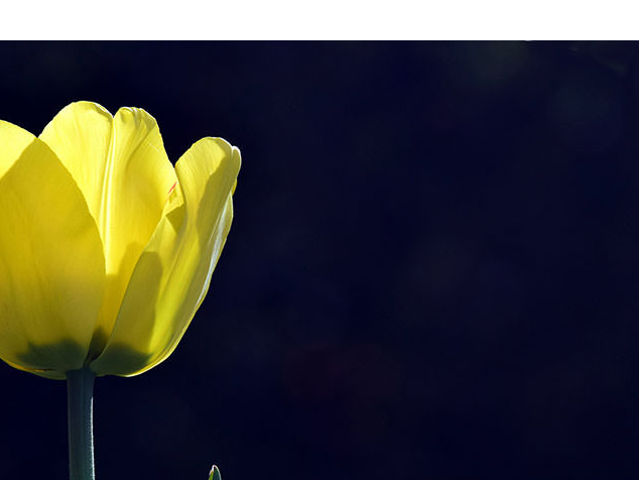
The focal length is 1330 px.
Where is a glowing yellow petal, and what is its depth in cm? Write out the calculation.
Location: (115, 185)
Opposite edges: (99, 350), (103, 108)
Size in pixels = √((103 - 99)² + (350 - 108)²) = 242 px
Physical size ≈ 5.3 cm
Depth = focal length × physical size / size in pixels = 1330 × 5.3 / 242 = 29.1 cm
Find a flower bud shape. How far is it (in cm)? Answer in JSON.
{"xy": [78, 235], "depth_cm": 27.7}
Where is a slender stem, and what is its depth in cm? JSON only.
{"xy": [82, 467], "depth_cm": 26.4}
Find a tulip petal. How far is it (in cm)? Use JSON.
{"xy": [17, 248], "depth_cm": 28.0}
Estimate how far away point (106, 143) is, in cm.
29.6
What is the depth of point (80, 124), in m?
0.296
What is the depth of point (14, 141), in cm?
27.8
